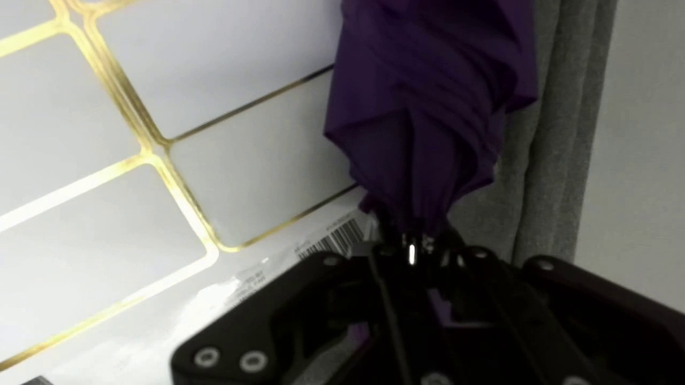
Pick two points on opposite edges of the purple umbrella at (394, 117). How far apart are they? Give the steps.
Real size ≈ 6.8 cm
Edge pixels: (326, 117), (505, 117)
Size in the image = 505 − 326 = 179 px
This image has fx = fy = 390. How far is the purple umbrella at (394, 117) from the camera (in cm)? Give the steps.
Distance = focal length × real size ÷ size in the image = 390 × 6.8 ÷ 179 = 14.8 cm
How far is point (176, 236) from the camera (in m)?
0.168
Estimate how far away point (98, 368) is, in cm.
17.6
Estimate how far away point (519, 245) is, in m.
0.227
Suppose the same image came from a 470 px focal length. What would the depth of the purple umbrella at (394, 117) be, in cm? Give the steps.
Distance = focal length × real size ÷ size in the image = 470 × 6.8 ÷ 179 = 17.9 cm
